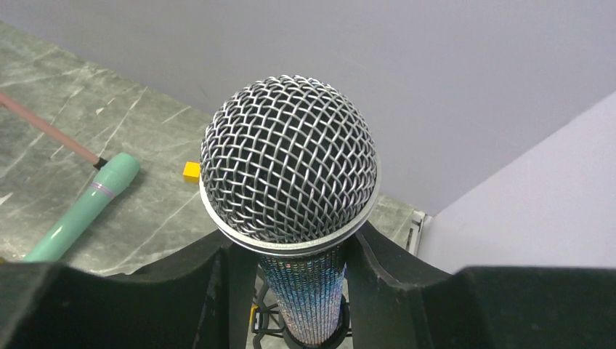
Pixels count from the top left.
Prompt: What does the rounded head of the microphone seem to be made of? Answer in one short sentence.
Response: It seems to be made of metal mesh.

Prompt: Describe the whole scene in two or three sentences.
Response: A microphone with a silver mesh head and a sparkly handle is in the center, between the dark fingers of a gripper. Behind it is a grey, marbled floor with a green cylindrical object, a thin brownish rod and a small yellow item. Plain pale grey surfaces fill the upper and right parts of the view.

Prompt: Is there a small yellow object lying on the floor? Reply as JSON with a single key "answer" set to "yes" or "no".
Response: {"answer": "yes"}

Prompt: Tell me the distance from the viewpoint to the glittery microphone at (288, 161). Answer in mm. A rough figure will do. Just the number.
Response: 71

